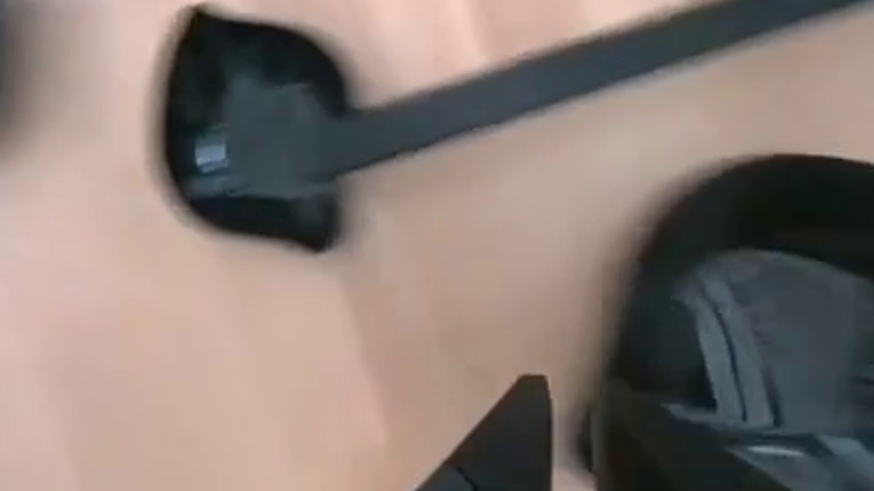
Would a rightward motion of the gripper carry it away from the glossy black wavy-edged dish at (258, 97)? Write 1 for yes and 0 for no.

1

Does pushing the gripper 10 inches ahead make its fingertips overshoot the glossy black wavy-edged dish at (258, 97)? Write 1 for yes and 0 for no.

1

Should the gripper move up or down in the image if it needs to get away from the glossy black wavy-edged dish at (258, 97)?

Down.

